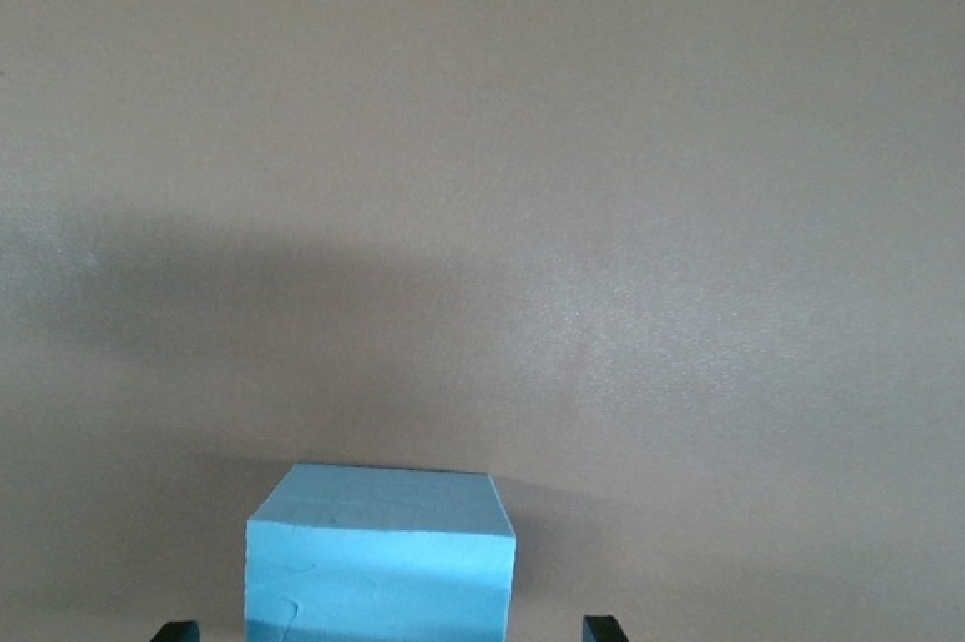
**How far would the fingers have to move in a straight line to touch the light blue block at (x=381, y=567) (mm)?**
26 millimeters.

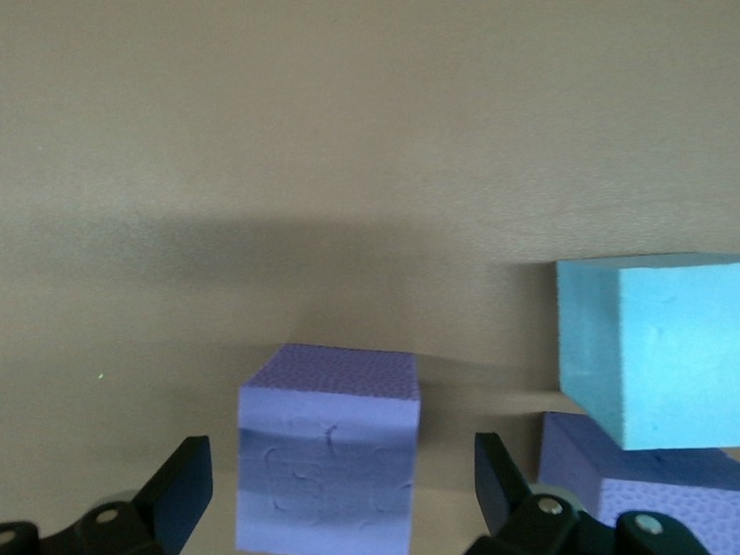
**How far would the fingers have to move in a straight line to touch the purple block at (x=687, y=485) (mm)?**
116 millimeters.

